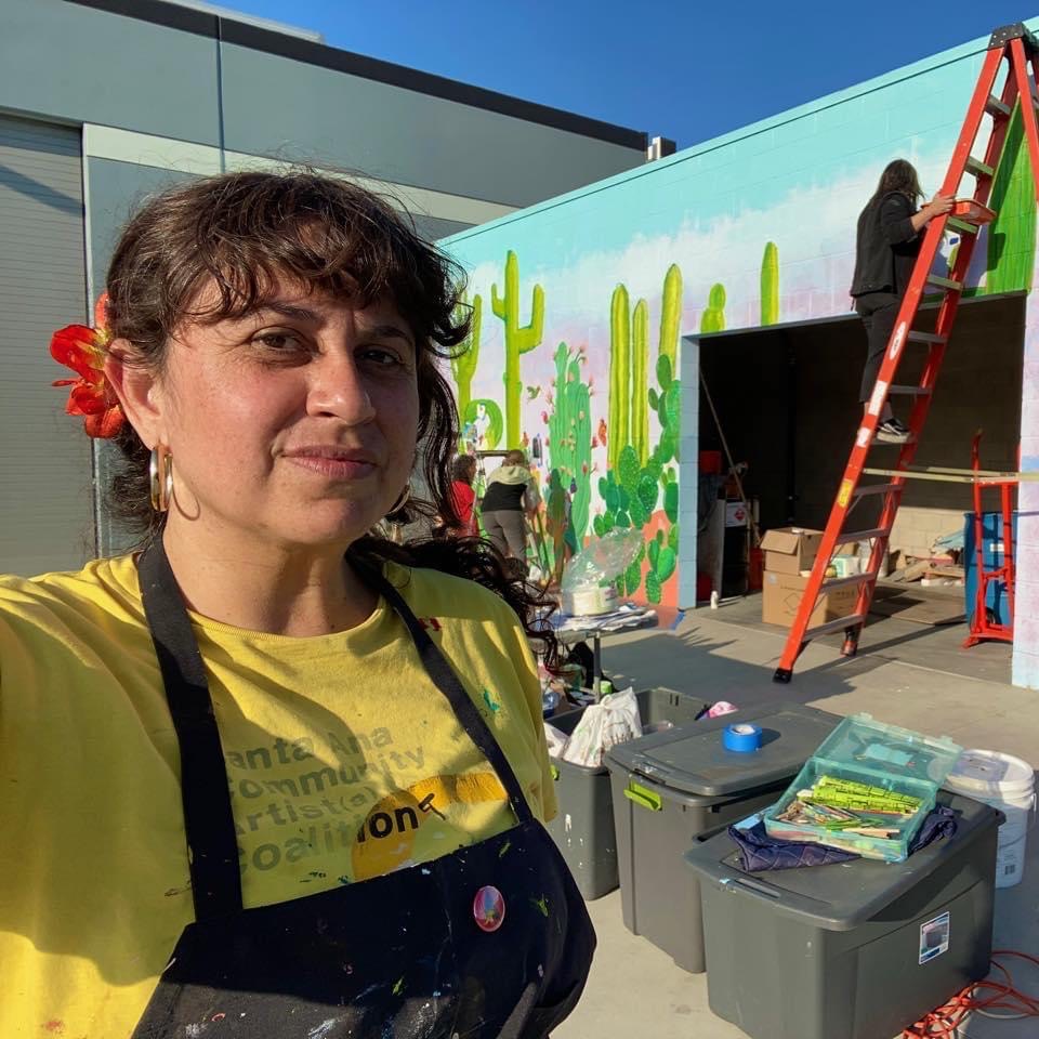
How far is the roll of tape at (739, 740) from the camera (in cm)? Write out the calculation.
Edge pixels: (722, 738), (762, 738)
True size ≈ 13.6 cm
Size in pixels = 762 − 722 = 40 px
Focal length ≈ 810 px
Distance from the camera = focal length × true size / size in pixels = 810 × 13.6 / 40 = 275.4 cm
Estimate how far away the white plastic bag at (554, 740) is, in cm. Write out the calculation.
Edge pixels: (549, 723), (555, 758)
True size ≈ 14.4 cm
Size in pixels = √((555 − 549)² + (758 − 723)²) = 36 px
Distance from the camera = focal length × true size / size in pixels = 810 × 14.4 / 36 = 324.0 cm
